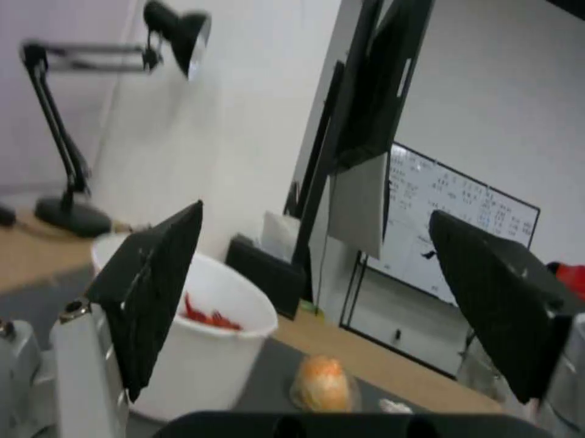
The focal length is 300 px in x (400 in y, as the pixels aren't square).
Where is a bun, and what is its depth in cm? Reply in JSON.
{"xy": [322, 383], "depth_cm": 41.9}
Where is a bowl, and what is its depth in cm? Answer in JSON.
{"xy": [207, 358], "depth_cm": 29.2}
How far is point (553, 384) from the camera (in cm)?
7.3
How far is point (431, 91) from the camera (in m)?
3.008
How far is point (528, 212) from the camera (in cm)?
300.0
